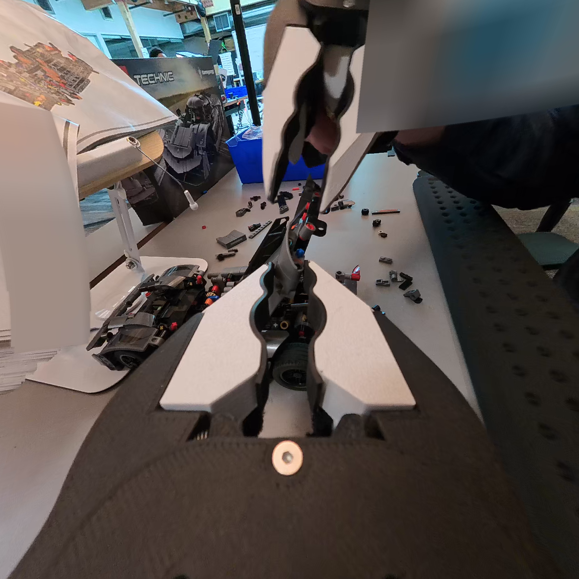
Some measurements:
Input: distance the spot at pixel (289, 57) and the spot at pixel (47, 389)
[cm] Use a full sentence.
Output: The spot at pixel (289, 57) and the spot at pixel (47, 389) are 36.9 centimeters apart.
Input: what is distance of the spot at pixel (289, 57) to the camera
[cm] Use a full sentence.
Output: In camera coordinates, the spot at pixel (289, 57) has a depth of 14.4 centimeters.
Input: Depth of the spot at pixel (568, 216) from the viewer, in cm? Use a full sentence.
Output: The estimated depth of the spot at pixel (568, 216) from the camera is 146.6 centimeters.
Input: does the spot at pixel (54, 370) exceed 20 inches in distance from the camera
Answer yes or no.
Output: No
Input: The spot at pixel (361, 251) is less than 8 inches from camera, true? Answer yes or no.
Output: No
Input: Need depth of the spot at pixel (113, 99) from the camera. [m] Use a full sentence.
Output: The camera sees the spot at pixel (113, 99) at a depth of 0.296 meters.
